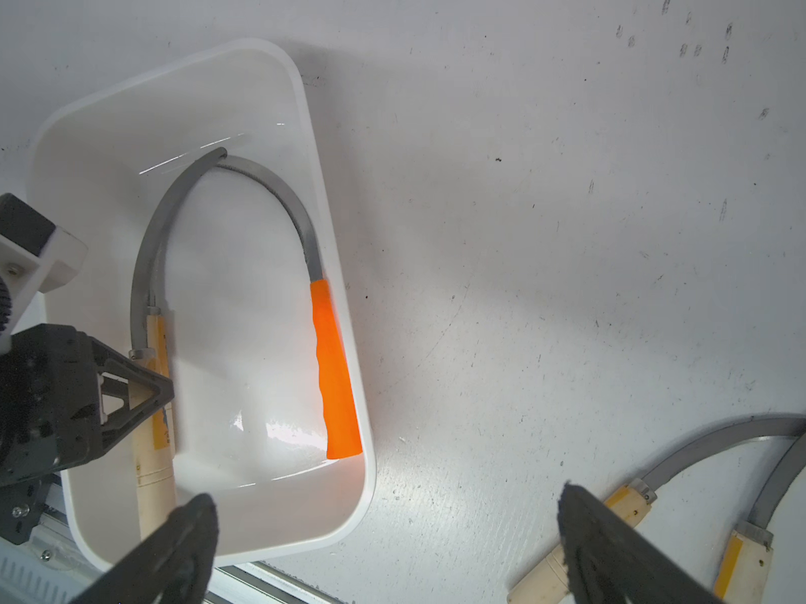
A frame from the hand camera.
Is the orange handle near (x=332, y=376) inside 40 cm of the manipulator's finger tips?
yes

